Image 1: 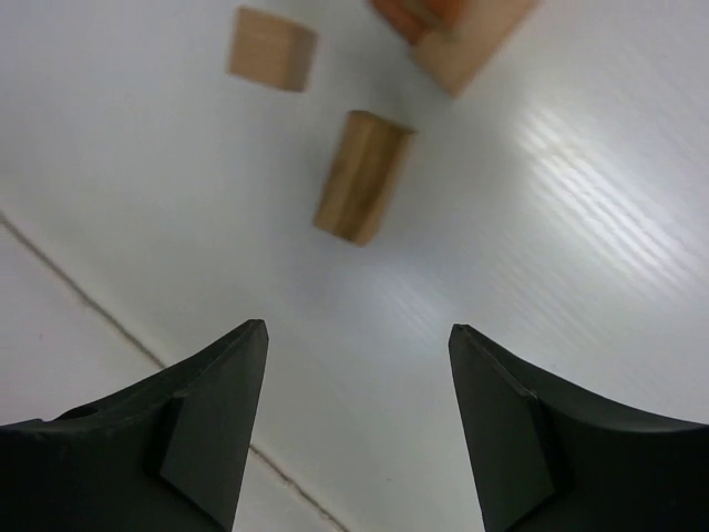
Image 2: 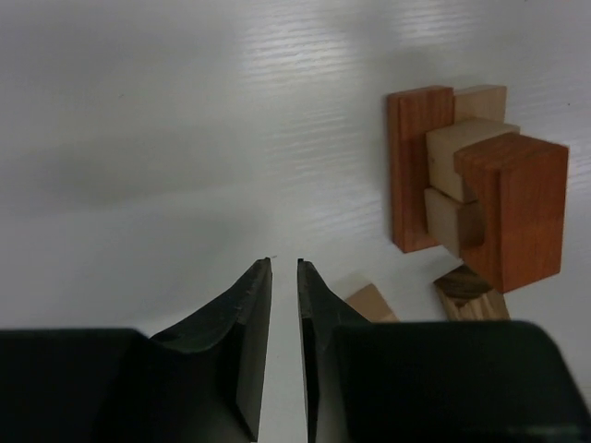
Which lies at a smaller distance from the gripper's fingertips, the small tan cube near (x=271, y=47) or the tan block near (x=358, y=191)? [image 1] tan block
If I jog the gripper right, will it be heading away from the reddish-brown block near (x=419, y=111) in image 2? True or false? false
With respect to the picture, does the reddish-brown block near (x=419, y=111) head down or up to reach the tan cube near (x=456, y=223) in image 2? down
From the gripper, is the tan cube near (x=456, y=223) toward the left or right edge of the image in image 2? right
